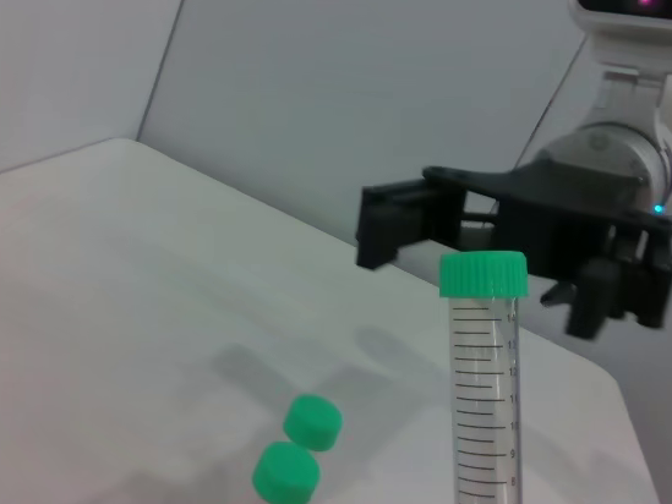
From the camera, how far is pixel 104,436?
38.1 centimeters

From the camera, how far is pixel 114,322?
47.8 centimeters

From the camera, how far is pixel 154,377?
44.5 centimeters

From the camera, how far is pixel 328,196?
80.3 centimeters

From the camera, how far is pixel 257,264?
65.4 centimeters

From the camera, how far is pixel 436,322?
71.6 centimeters

